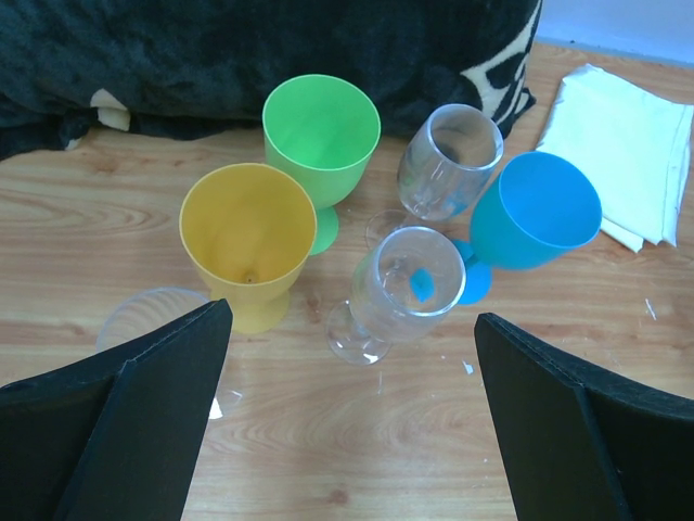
With x increasing toward the image's left edge, which of the yellow cup at pixel <246, 223> or the blue cup at pixel <540, 211> has the smaller x? Answer in JSON.
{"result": "the blue cup"}
To crop this photo so the blue cup at pixel <540, 211> is cut out but the yellow cup at pixel <246, 223> stays in, which side should be trimmed: left or right? Answer in JSON.
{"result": "right"}
